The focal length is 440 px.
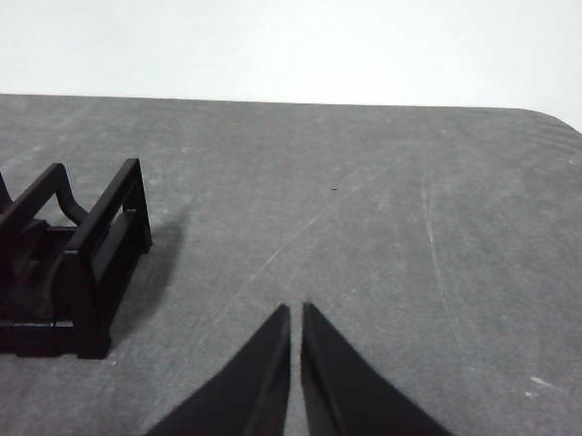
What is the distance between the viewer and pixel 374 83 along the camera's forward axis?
69.6 cm

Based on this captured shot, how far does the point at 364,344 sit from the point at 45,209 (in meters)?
0.310

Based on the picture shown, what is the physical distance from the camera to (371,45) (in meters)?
0.666

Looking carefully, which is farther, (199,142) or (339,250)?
(199,142)

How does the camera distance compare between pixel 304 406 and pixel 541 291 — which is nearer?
pixel 304 406

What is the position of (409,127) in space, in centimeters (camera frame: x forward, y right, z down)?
(63.7, 17.0, -13.1)

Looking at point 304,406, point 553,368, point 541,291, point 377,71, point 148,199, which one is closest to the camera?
point 304,406

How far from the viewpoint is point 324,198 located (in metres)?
0.449

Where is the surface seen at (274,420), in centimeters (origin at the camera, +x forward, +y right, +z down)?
(9.1, -0.3, 4.1)

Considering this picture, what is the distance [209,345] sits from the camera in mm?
279

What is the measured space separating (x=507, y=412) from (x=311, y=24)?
0.568 meters

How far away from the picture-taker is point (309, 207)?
43.2cm

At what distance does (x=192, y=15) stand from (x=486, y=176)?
0.460 meters

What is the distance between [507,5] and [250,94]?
39.8 cm

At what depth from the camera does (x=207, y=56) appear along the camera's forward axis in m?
0.670

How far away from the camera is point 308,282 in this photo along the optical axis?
33.5 centimetres

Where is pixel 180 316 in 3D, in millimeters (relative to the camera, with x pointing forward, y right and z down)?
(300, -74, 66)

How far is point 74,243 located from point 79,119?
1.432 feet

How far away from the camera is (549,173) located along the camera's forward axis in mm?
522

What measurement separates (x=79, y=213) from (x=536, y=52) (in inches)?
26.70

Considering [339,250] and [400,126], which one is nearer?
[339,250]

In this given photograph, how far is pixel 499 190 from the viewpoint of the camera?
0.478 meters

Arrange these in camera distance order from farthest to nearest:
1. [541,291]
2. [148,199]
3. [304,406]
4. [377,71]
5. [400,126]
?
[377,71], [400,126], [148,199], [541,291], [304,406]
